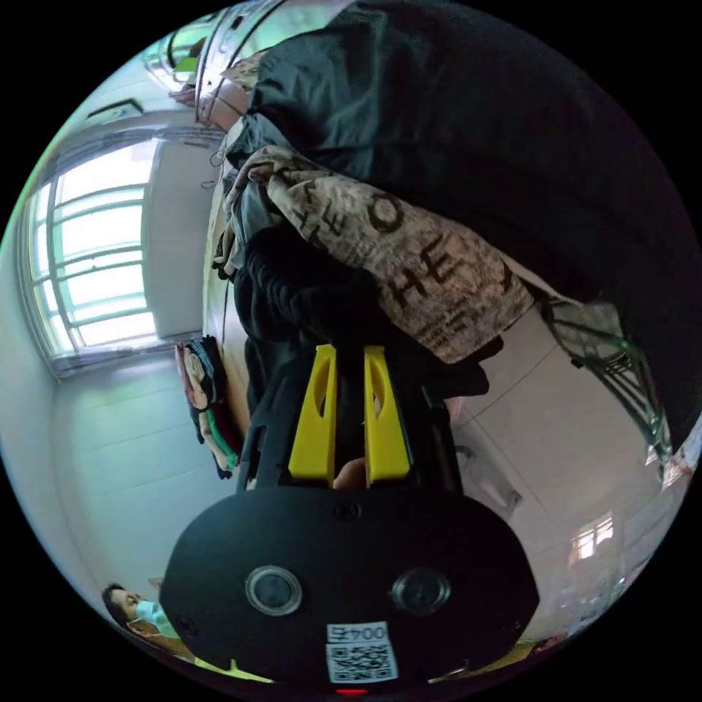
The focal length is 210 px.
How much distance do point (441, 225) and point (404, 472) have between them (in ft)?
0.617

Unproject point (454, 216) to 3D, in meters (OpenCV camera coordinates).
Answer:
(0.088, -0.125, 0.142)

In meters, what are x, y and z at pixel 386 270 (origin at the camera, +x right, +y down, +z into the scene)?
(0.033, -0.091, 0.199)

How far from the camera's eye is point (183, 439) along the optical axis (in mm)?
1914

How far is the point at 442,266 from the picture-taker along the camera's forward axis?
16.9 cm

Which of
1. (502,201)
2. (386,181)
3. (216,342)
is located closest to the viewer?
(502,201)

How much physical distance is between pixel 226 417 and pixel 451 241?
5.476ft

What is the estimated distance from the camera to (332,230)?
0.712 feet

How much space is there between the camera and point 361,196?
0.169 meters

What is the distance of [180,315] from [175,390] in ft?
3.380

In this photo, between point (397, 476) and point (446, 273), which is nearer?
point (397, 476)

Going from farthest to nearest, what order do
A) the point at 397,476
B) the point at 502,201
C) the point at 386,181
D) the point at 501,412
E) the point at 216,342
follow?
1. the point at 216,342
2. the point at 501,412
3. the point at 386,181
4. the point at 502,201
5. the point at 397,476

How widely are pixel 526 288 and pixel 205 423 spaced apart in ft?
5.639

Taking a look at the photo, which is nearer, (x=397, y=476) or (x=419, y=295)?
(x=397, y=476)

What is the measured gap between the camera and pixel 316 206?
0.209 m

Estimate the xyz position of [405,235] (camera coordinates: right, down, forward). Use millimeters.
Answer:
(48, -116, 170)

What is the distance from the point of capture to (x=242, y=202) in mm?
275

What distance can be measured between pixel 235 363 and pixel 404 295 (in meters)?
0.981

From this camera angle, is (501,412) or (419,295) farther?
(501,412)

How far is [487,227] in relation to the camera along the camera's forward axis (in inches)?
5.25

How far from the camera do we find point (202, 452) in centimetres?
196.3

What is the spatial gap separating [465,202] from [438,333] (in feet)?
0.414

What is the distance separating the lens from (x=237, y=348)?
2.792ft
